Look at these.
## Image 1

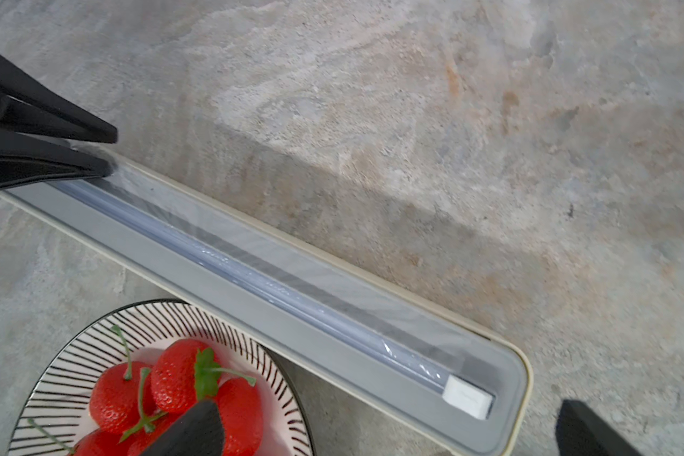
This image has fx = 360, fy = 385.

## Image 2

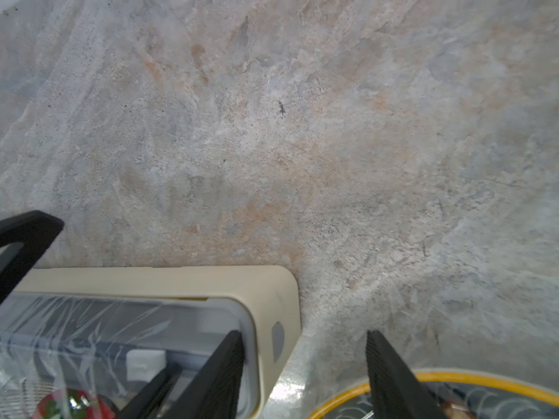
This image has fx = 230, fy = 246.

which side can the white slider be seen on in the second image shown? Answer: left
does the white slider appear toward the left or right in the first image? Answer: right
